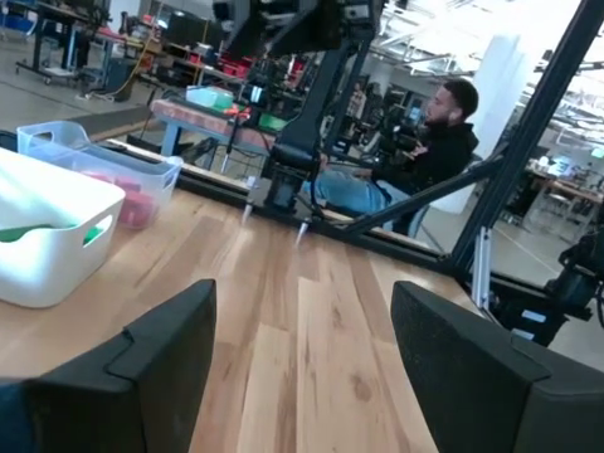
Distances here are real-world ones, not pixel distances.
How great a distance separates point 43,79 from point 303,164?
5791 mm

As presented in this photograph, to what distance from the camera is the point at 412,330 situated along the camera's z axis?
0.096 m

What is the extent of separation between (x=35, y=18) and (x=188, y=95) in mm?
4379

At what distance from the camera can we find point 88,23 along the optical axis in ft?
15.440

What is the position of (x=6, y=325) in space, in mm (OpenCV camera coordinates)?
(-232, 78, 303)

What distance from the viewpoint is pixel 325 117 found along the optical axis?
0.712m

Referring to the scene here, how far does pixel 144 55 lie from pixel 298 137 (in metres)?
4.926

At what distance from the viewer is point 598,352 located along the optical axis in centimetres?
309.8

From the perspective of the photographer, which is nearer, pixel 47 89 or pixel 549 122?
pixel 549 122

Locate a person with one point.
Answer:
(442, 151)

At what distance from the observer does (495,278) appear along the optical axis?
799 millimetres

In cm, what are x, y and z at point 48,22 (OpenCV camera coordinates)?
(-307.5, -248.4, 472.2)

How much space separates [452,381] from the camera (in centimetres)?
8.1

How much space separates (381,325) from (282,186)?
32.7 cm

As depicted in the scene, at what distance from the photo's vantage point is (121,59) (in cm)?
494.4

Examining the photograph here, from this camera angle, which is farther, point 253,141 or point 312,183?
point 253,141

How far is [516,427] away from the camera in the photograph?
6.4 centimetres

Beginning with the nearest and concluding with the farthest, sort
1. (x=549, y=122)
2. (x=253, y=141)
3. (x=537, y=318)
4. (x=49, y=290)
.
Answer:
(x=49, y=290) → (x=549, y=122) → (x=537, y=318) → (x=253, y=141)
